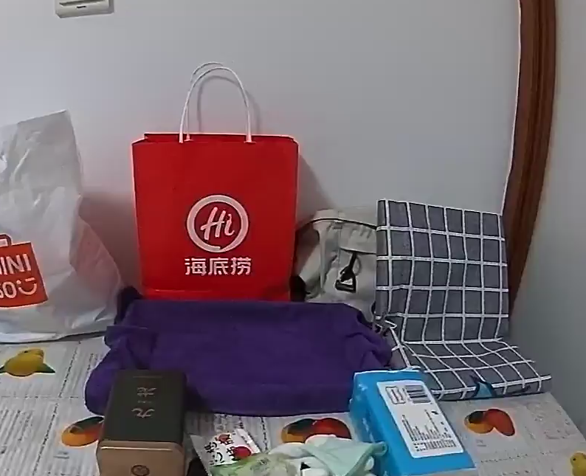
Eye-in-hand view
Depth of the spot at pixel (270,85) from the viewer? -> ~712 millimeters
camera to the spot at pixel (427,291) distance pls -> ~674 millimeters
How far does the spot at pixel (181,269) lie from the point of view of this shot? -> ~647 millimeters
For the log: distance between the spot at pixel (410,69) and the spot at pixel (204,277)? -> ~514 millimeters
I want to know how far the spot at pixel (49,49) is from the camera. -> ~602 millimeters
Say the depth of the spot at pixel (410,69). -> ~757 millimeters
